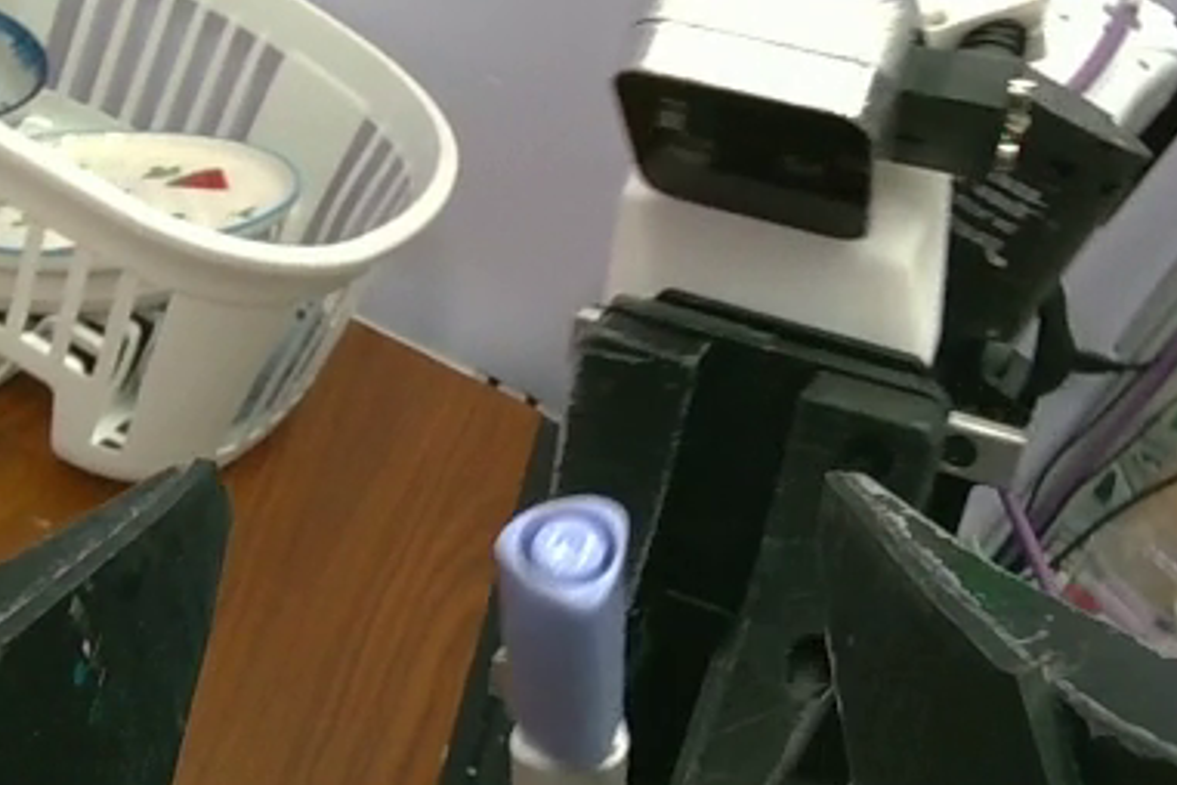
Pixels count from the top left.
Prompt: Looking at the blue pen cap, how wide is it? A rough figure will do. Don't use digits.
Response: One centimetre

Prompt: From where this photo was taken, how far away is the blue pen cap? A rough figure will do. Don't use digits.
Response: Eleven centimetres

